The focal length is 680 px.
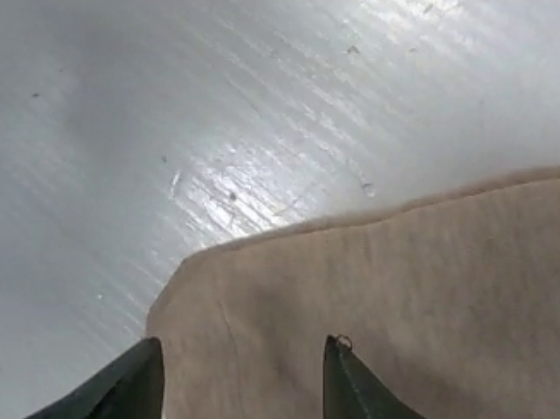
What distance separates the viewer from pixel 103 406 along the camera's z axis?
0.10 m

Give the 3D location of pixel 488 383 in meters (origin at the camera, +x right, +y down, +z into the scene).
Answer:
(0.053, 0.044, 0.168)

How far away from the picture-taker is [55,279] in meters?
0.20

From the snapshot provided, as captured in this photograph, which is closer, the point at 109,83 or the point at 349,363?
the point at 349,363

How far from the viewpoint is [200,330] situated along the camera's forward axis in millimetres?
184

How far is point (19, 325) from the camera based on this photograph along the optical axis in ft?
0.66

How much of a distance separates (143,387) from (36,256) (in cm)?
8.9

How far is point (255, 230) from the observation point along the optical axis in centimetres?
17.9

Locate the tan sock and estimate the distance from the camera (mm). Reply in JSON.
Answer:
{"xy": [526, 313], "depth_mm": 164}

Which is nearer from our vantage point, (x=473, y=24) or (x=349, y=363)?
(x=349, y=363)

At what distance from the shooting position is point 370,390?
110mm

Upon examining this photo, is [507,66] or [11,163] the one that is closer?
[507,66]

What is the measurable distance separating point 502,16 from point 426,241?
54mm

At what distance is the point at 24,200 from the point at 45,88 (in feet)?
0.11

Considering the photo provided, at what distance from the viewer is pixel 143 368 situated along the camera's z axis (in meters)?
0.12

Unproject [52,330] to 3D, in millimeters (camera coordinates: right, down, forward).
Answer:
(-69, 36, 199)

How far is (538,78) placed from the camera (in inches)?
6.18

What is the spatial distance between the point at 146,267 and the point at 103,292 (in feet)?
0.05
